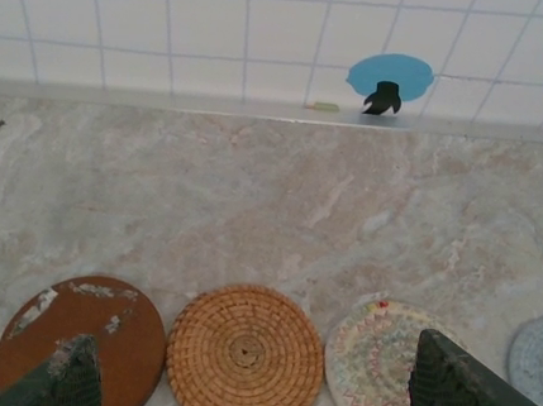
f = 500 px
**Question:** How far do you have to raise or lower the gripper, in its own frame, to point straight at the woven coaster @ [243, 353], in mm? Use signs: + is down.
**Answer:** 183

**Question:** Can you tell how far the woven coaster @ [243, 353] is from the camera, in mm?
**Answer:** 339

